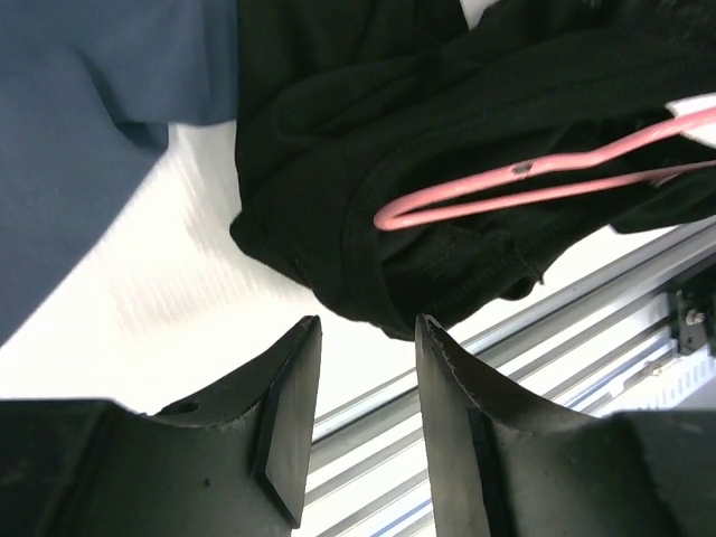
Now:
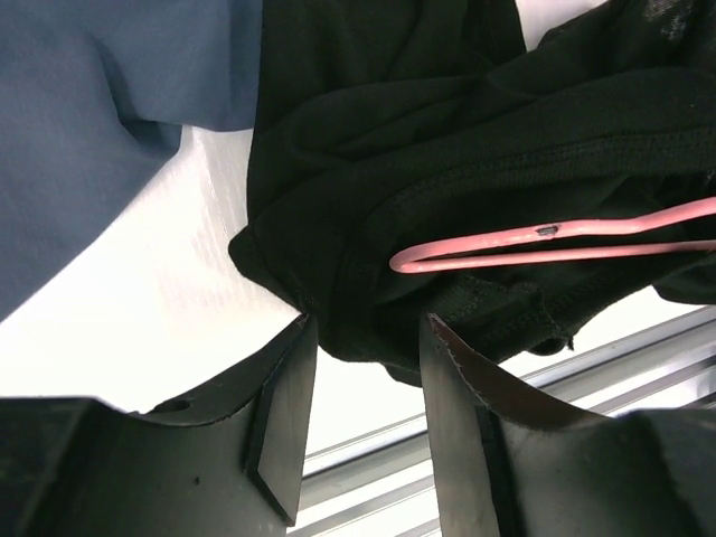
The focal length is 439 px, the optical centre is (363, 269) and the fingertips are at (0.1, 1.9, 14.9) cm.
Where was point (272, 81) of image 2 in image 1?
[250, 74]
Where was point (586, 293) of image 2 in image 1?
[554, 233]
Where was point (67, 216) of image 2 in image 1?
[71, 220]
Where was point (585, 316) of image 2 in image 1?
[553, 255]
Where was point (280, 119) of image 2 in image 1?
[261, 107]
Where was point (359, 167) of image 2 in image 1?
[342, 141]
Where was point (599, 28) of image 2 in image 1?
[528, 2]
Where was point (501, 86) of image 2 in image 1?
[454, 59]
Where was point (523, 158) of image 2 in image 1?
[482, 116]
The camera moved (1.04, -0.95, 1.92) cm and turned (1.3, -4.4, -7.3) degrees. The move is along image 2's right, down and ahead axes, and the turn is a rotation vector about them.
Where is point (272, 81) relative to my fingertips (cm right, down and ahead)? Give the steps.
Match in image 1: (250, 74)
Lens distortion: small
Corrected for the turn = (250, 74) rotated by (-1.3, 4.4, 7.3) degrees = (310, 78)
Parallax in x = 310 - 272 = 38 px
Pixels from centre = 310 - 363 = -53 px
Depth = (focal length * move right - pixels from centre * move ahead) / parallax = (439 * 1.04 - (-53) * 1.92) / 38 = (456.56 - (-101.76)) / 38 = 558.32 / 38 = 14.7 cm
Right of the camera = (x - centre x) * depth / focal length = (272 - 363) * 14.7 / 439 = -3.0 cm
Down from the camera = (y - centre y) * depth / focal length = (81 - 269) * 14.7 / 439 = -6.3 cm
Offset = (right, down, depth) - fingertips = (-3.0, -6.3, 14.7) - (0.1, 1.9, 14.9) = (-3.1, -8.2, -0.2) cm
Would closing now pinch that exact spot? no
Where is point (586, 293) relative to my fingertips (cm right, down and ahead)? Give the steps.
Match in image 1: (554, 233)
Lens distortion: small
Corrected for the turn = (554, 233) rotated by (-1.3, 4.4, 7.3) degrees = (598, 269)
Parallax in y = 269 - 293 = -24 px
Pixels from centre = 269 - 269 = 0 px
Depth = (focal length * move down - pixels from centre * move ahead) / parallax = (439 * (-0.95) - 0 * 1.92) / (-24) = (-417.05 - 0) / (-24) = -417.05 / (-24) = 17.4 cm
Right of the camera = (x - centre x) * depth / focal length = (586 - 363) * 17.4 / 439 = 8.8 cm
Down from the camera = (y - centre y) * depth / focal length = (293 - 269) * 17.4 / 439 = 1.0 cm
Offset = (right, down, depth) - fingertips = (8.8, 1.0, 17.4) - (0.1, 1.9, 14.9) = (8.7, -0.9, 2.5) cm
Would closing now pinch that exact spot? no
